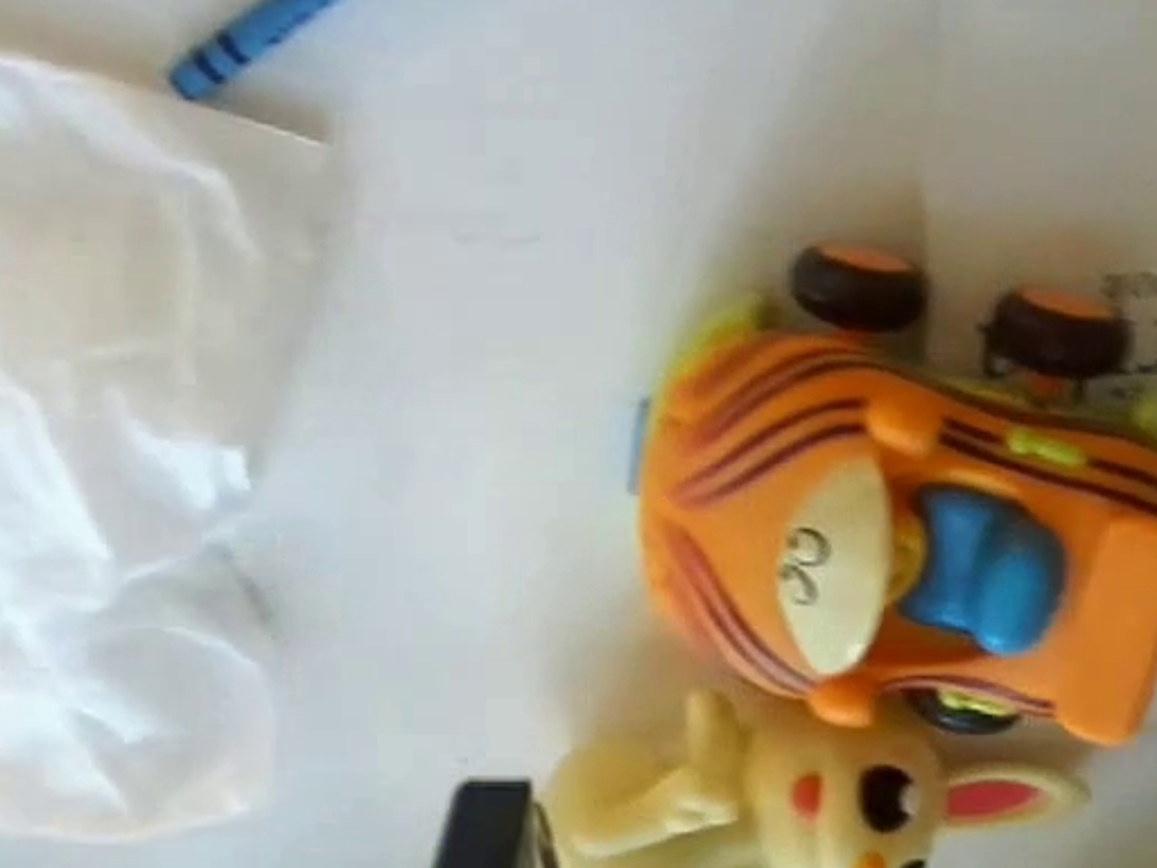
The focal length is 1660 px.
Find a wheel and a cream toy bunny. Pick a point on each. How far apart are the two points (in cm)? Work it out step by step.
Wheel: at (853, 283), depth ≈ 33.9 cm
Cream toy bunny: at (803, 803), depth ≈ 37.1 cm
Gap in the image plane ≈ 11.0 cm
Depth gap = 37.1 − 33.9 = 3.2 cm
Distance = √(gap in the image plane² + depth gap²) = √(11.0² + 3.2²) = 11.5 cm
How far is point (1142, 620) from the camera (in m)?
0.32
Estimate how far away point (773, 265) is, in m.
0.36
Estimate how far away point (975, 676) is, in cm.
34.0
